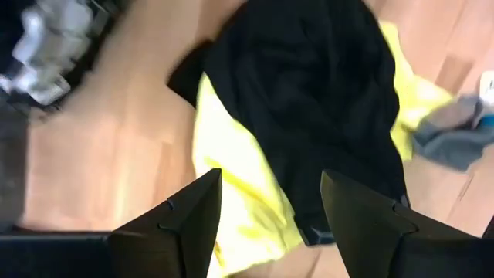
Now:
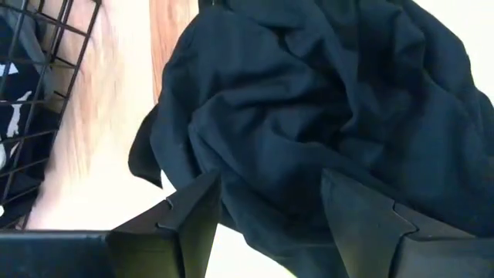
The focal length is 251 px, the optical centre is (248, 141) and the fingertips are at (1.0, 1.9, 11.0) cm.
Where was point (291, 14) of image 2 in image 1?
[315, 17]
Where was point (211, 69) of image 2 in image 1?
[256, 31]
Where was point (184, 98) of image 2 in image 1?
[235, 44]
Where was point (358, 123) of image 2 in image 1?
[331, 90]
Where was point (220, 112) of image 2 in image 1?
[258, 60]
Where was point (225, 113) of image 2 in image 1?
[262, 62]
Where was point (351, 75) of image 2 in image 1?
[335, 63]
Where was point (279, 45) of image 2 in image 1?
[303, 31]
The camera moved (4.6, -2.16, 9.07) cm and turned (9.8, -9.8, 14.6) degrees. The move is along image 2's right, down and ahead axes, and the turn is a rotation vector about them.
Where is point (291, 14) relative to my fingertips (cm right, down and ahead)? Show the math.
Match in image 1: (315, 17)
Lens distortion: small
Corrected for the turn = (315, 17) rotated by (-9.8, 9.8, -14.6) degrees = (328, 44)
Parallax in x = 328 - 291 = 37 px
Pixels from centre = 328 - 248 = 80 px
Depth = (focal length · move right - pixels from centre · move ahead) / parallax = (251 · 4.6 - 80 · 9.07) / 37 = (1154.6 - 725.6) / 37 = 429 / 37 = 11.6 cm
Right of the camera = (x - centre x) · depth / focal length = (291 - 248) · 11.6 / 251 = 2.0 cm
Down from the camera = (y - centre y) · depth / focal length = (14 - 141) · 11.6 / 251 = -5.9 cm
Offset = (right, down, depth) - fingertips = (2.0, -5.9, 11.6) - (1.0, 1.9, 11.0) = (1.0, -7.8, 0.6) cm
Would the fingertips close on that exact spot? no
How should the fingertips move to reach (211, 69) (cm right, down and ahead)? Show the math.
Match in image 1: (256, 31)
Lens distortion: small
Corrected for the turn = (256, 31) rotated by (-9.8, 9.8, -14.6) degrees = (276, 74)
Parallax in x = 276 - 211 = 65 px
Pixels from centre = 276 - 248 = 28 px
Depth = (focal length · move right - pixels from centre · move ahead) / parallax = (251 · 4.6 - 28 · 9.07) / 65 = (1154.6 - 253.96) / 65 = 900.64 / 65 = 13.9 cm
Right of the camera = (x - centre x) · depth / focal length = (211 - 248) · 13.9 / 251 = -2.0 cm
Down from the camera = (y - centre y) · depth / focal length = (69 - 141) · 13.9 / 251 = -4.0 cm
Offset = (right, down, depth) - fingertips = (-2.0, -4.0, 13.9) - (1.0, 1.9, 11.0) = (-3.0, -5.9, 2.9) cm
Would the fingertips close on that exact spot? no
